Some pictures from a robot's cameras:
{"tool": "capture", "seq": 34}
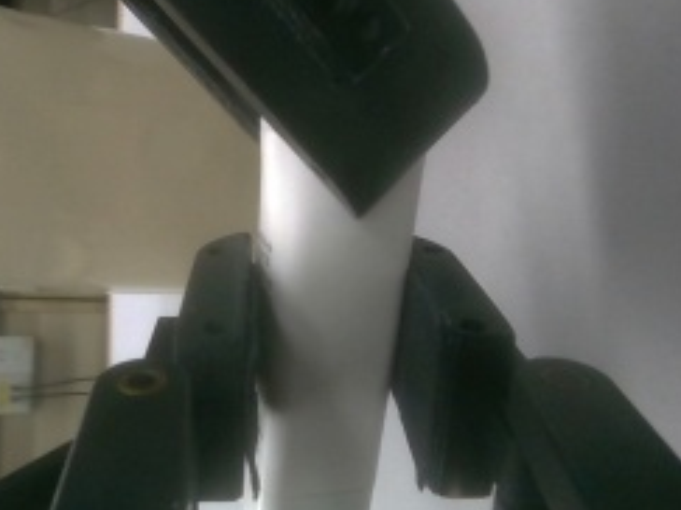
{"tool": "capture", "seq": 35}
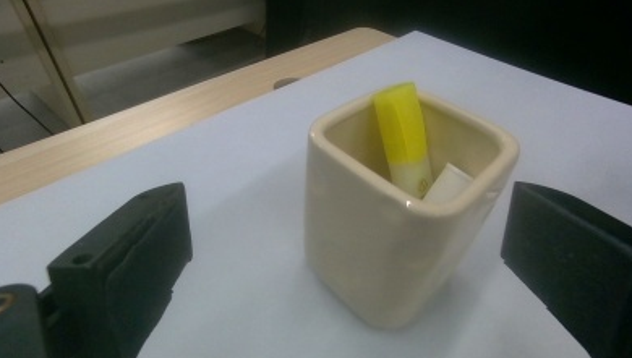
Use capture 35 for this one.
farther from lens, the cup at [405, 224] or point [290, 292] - Point [290, 292].
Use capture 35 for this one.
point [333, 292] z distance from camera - 21.9 centimeters.
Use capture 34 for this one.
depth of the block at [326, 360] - 9.2 centimeters.
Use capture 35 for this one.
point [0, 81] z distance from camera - 108.3 centimeters.
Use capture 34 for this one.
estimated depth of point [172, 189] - 17.7 centimeters.
